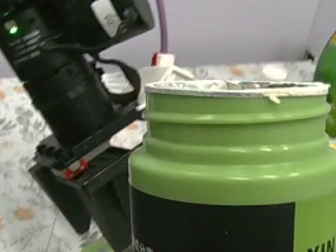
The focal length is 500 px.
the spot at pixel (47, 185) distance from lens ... 19.1 inches
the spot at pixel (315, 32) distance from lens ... 40.4 inches
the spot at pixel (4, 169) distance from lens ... 24.9 inches
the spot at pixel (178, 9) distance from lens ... 35.2 inches
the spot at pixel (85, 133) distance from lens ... 16.6 inches
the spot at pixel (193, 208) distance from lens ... 3.7 inches
